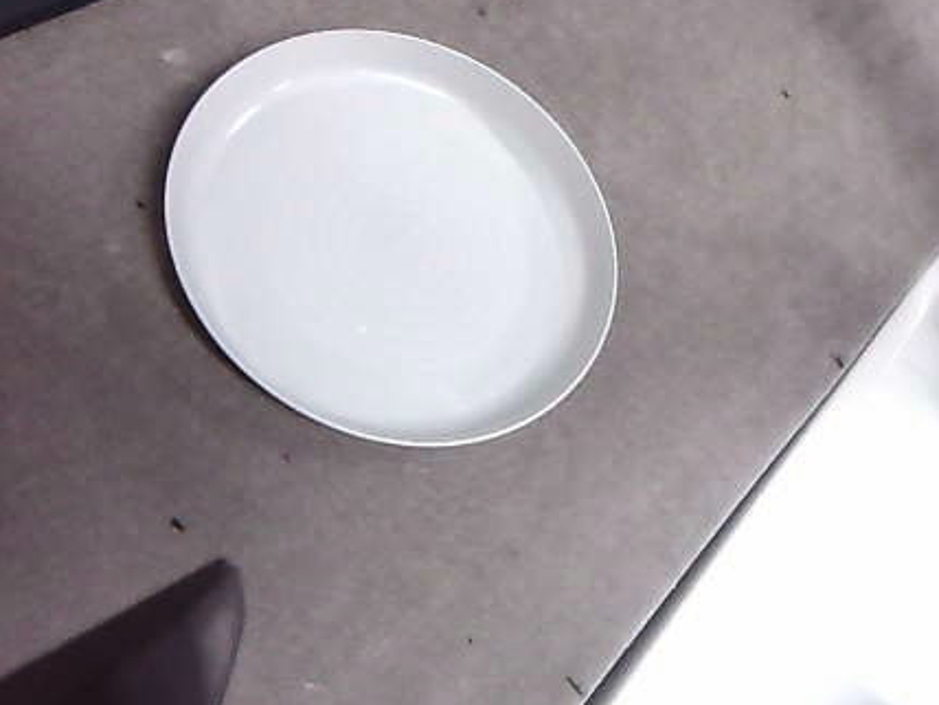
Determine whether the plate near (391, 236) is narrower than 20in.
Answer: yes
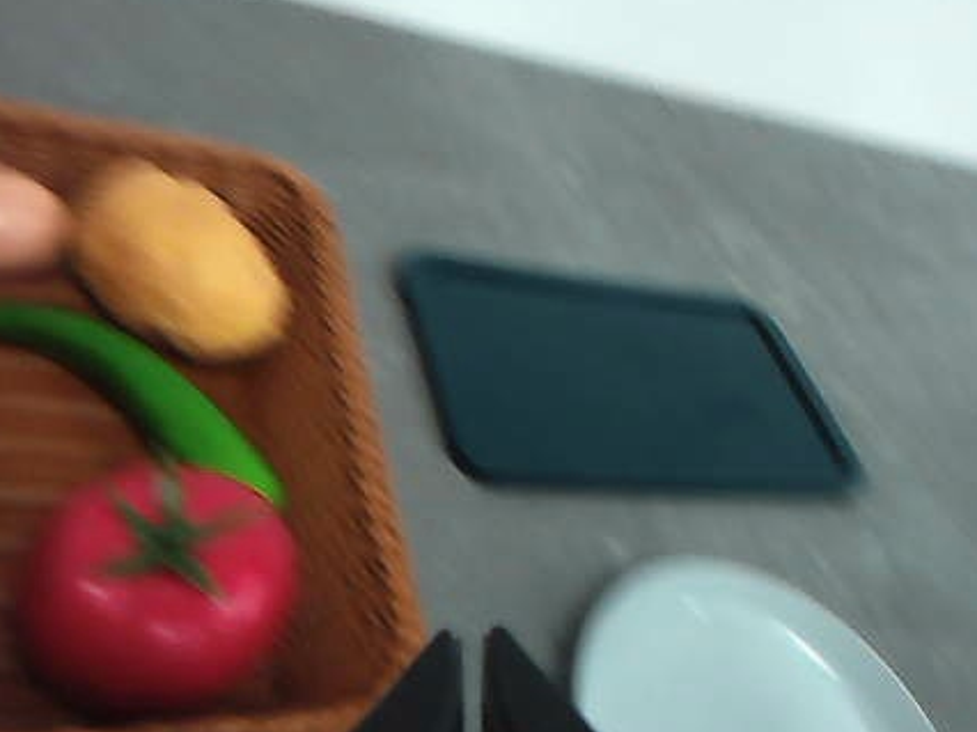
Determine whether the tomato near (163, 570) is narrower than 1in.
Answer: no
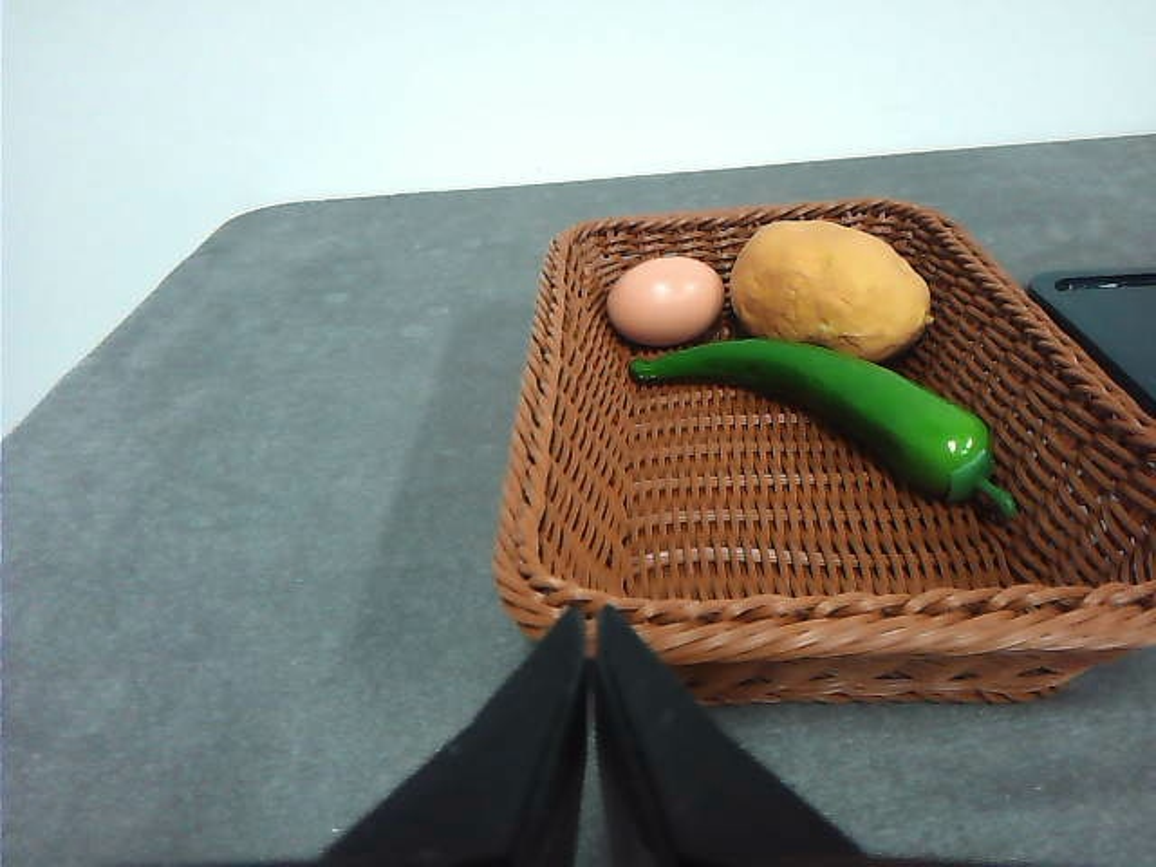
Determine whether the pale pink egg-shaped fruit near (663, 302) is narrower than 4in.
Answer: yes
